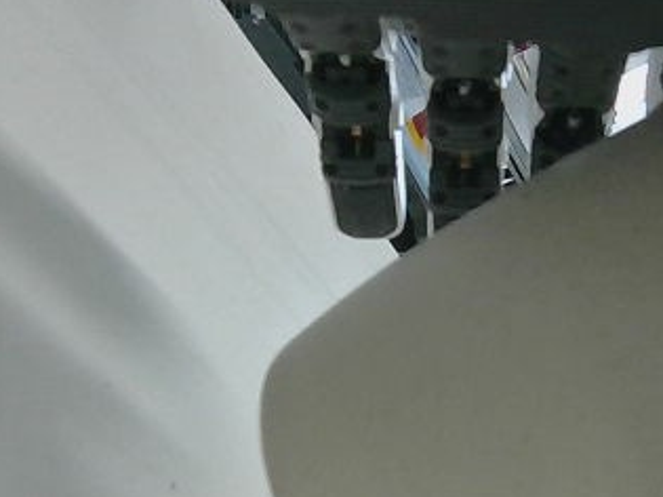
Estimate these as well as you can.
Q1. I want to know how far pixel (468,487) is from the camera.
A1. Close to 12.6 cm.

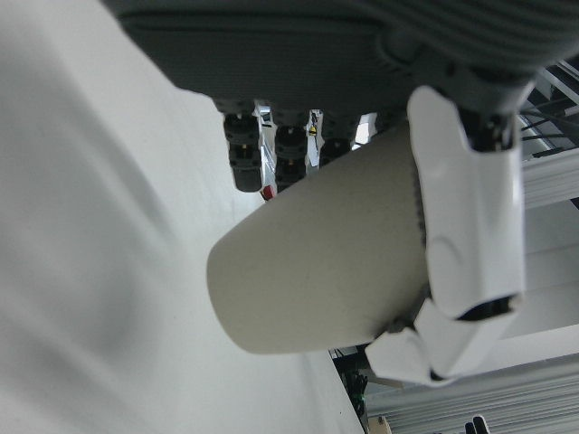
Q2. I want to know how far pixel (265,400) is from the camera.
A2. Close to 38.4 cm.

